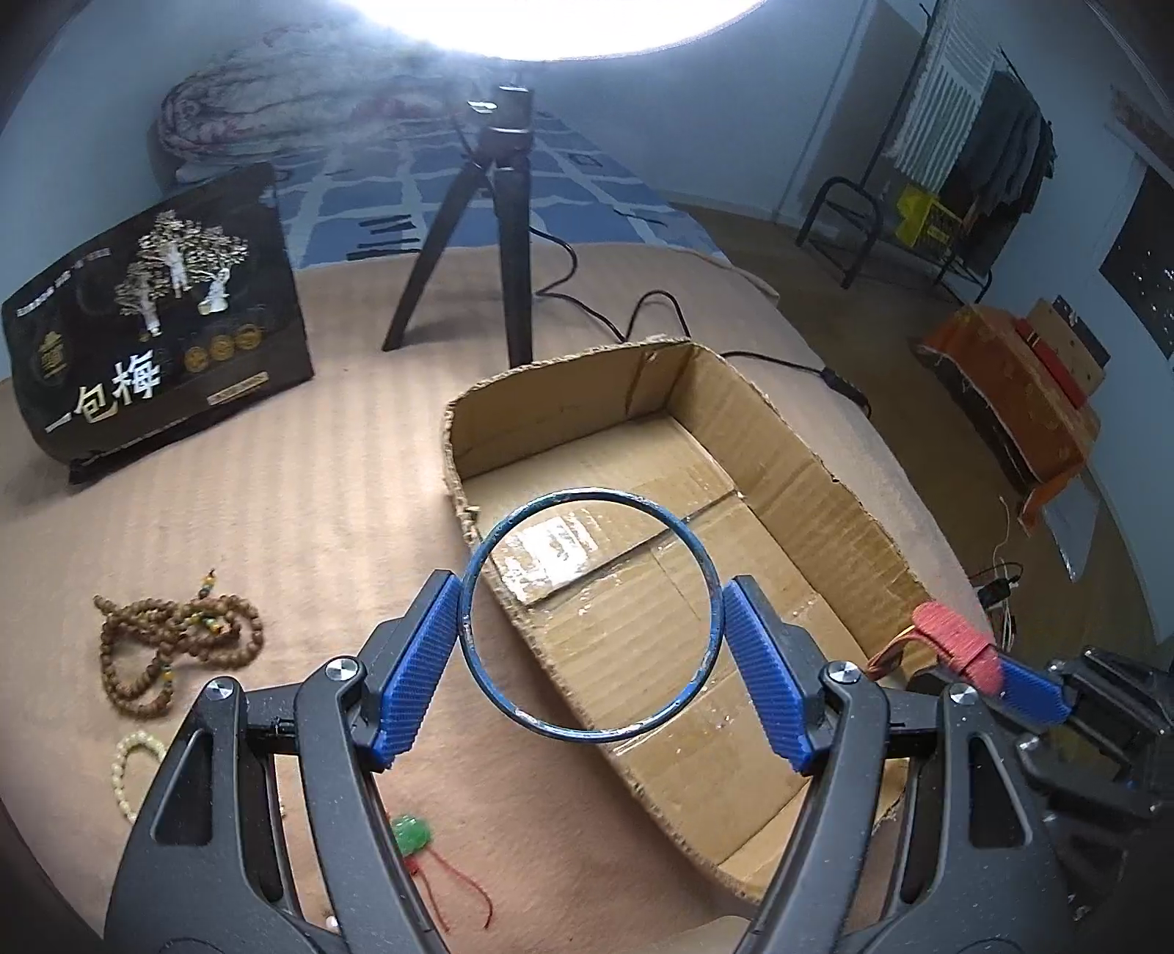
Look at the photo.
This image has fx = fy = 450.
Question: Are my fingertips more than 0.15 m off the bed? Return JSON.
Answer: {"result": false}

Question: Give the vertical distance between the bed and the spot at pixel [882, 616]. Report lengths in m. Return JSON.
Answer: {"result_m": 0.032}

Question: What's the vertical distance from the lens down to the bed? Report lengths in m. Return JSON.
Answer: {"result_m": 0.211}

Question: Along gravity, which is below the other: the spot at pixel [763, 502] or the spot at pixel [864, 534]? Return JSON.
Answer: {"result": "spot at pixel [763, 502]"}

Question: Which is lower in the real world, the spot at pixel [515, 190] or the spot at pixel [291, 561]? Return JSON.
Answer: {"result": "spot at pixel [291, 561]"}

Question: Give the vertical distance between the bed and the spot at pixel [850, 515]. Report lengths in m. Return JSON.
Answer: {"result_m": 0.053}

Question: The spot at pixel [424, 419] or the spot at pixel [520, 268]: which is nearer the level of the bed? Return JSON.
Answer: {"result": "spot at pixel [424, 419]"}

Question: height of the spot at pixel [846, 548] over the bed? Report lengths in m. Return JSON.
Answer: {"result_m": 0.039}

